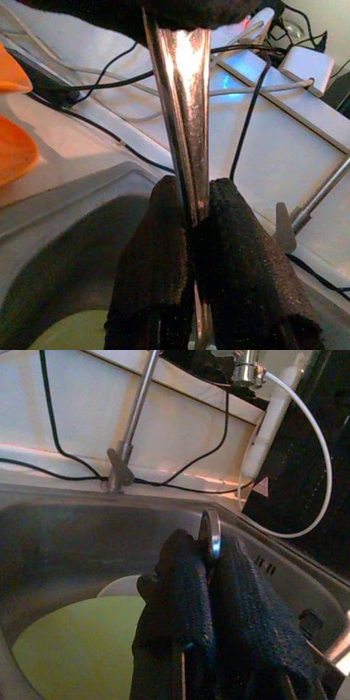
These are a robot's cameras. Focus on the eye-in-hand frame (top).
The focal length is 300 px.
[INFO] more distant of the point at <264, 52> / the point at <5, 145>: point at <264, 52>
[INFO] the point at <118, 174> compared to the silver metal utensil located at <184, 109>, nearer: silver metal utensil located at <184, 109>
[INFO] the point at <189, 191> distance to camera (cm): 6.9
[INFO] measured depth of the point at <70, 318> (cm): 31.4
[INFO] the point at <308, 79> observed depth (cm): 41.8
[INFO] lens-to-point at <267, 247> distance (cm): 6.3
